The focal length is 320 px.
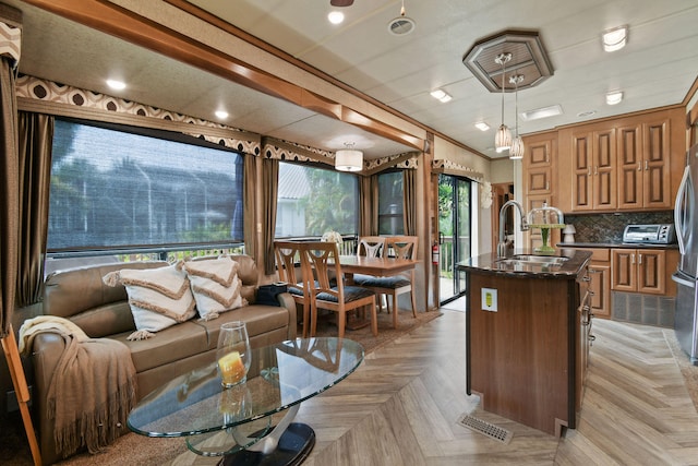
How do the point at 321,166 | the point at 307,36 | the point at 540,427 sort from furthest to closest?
the point at 321,166, the point at 307,36, the point at 540,427

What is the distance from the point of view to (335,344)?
6.66 feet

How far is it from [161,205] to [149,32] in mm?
1568

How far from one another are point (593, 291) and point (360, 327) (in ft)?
9.94

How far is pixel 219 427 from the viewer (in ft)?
4.03

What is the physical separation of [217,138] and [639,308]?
511 cm

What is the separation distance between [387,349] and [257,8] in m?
2.93

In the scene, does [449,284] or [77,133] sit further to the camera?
[449,284]

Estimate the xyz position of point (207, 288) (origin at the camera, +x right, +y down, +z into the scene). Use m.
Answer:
(-1.14, 0.45, 2.62)

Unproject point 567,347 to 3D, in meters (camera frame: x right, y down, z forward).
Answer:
(1.21, 0.64, 1.79)

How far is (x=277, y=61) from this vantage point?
2.52 m

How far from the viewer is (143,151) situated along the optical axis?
9.34 ft

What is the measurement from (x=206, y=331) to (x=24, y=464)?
1.04m

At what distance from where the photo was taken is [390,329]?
3756 millimetres

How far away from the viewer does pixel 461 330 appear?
3.70 meters

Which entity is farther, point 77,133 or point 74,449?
point 77,133

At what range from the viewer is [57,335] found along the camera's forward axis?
1748 mm

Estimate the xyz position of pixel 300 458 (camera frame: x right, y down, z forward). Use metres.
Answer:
(-0.25, 1.15, 1.65)

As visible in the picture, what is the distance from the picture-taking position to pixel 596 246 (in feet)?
13.4

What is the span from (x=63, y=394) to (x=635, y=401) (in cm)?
346

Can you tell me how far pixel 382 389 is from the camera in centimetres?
238

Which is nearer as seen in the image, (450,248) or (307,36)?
(307,36)

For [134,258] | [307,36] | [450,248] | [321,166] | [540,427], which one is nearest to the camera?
[540,427]
